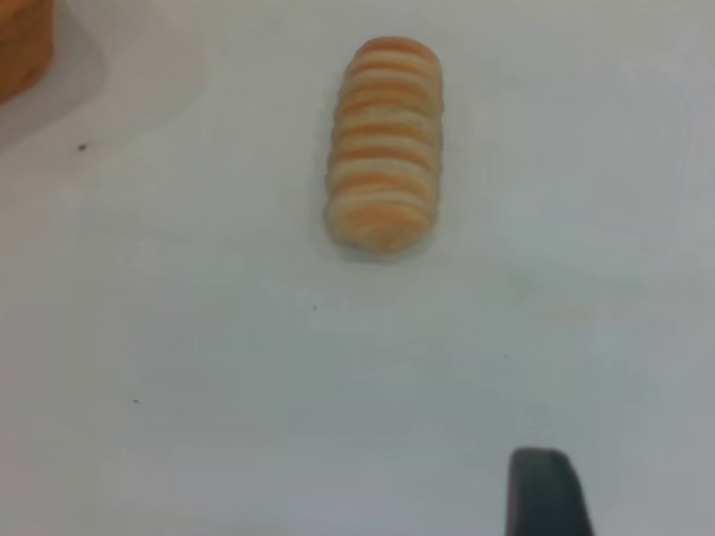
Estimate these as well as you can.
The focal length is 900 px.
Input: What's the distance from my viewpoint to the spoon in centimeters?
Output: Can't see any spoon.
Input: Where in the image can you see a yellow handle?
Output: No yellow handle visible.
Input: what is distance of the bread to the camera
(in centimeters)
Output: 50.5
